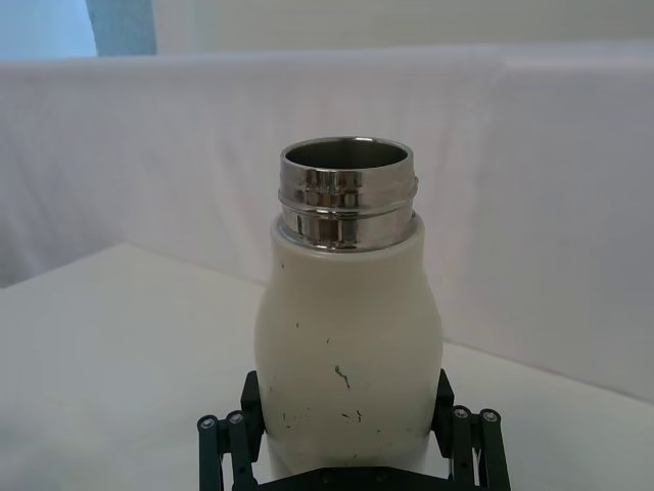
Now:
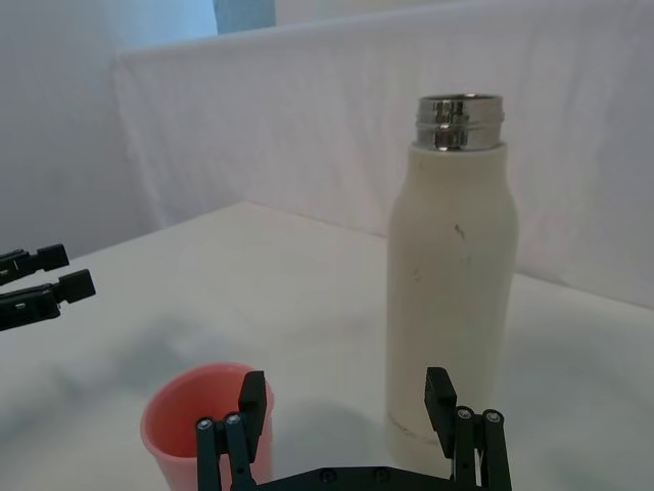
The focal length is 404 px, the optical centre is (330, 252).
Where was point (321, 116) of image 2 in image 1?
[203, 157]
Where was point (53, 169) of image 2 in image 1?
out of view
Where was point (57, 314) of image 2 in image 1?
out of view
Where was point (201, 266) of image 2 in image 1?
[62, 332]
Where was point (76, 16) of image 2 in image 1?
out of view
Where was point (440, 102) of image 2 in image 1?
moved
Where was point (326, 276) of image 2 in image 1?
[209, 339]
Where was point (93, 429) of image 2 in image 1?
out of view
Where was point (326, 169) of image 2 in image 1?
[212, 213]
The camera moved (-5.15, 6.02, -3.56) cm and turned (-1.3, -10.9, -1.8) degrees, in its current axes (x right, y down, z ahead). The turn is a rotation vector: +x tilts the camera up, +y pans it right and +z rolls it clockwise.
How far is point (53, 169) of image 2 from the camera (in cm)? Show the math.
Match in image 1: out of view, so can't triangulate
Estimated depth ≈ 90.4 cm
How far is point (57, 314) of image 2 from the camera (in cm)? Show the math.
Match in image 1: out of view, so can't triangulate
Estimated depth ≈ 29.4 cm
